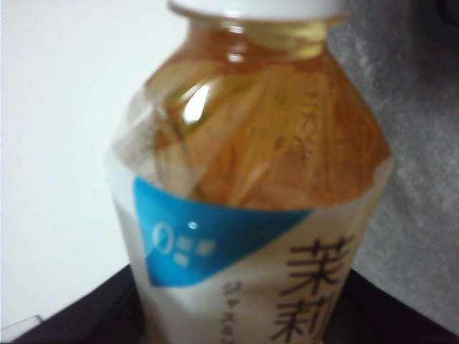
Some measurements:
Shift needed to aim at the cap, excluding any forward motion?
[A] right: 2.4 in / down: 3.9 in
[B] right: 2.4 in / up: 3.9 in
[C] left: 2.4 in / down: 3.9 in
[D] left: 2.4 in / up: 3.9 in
B
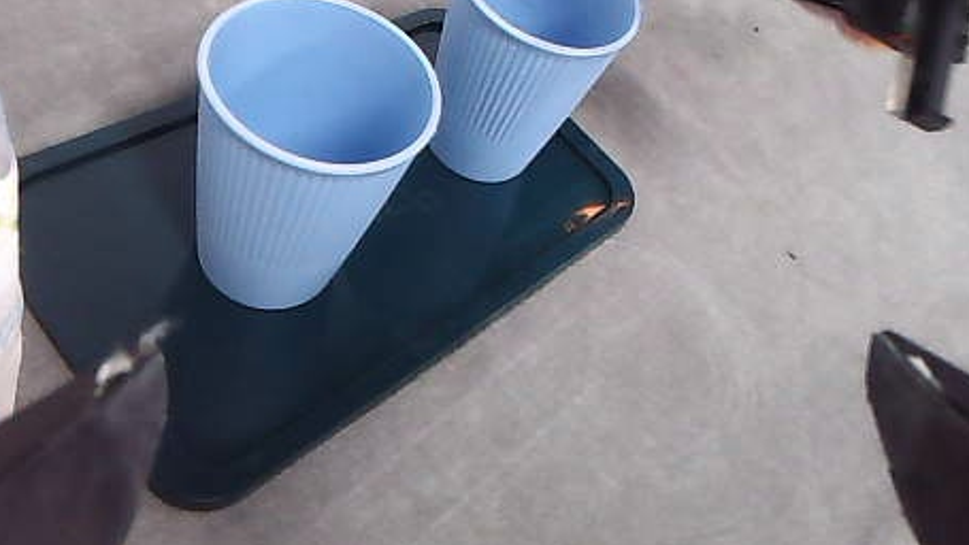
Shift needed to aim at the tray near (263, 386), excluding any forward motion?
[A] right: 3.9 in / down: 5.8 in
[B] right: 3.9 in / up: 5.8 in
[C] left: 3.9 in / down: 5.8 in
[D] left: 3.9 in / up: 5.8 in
C
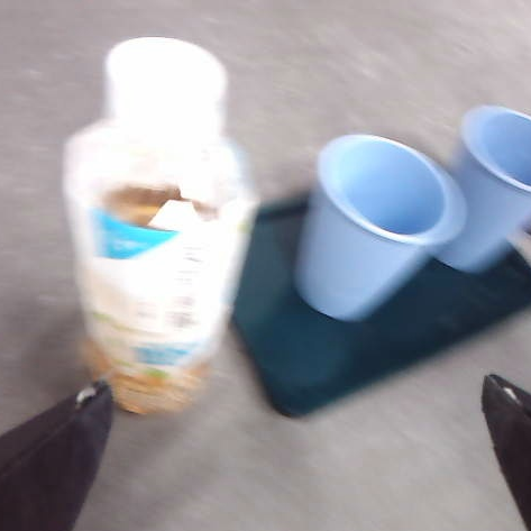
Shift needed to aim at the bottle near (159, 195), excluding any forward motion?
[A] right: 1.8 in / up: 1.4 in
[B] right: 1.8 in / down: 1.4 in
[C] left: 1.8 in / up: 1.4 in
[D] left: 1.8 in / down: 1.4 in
C
